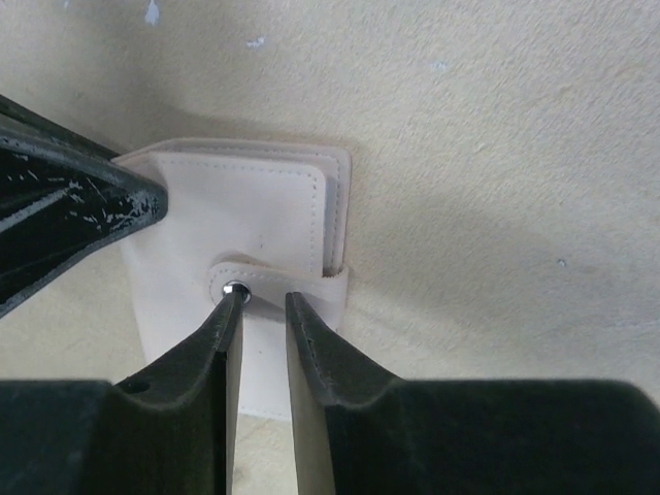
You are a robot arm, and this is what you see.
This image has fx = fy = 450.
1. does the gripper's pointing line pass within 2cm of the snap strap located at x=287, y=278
yes
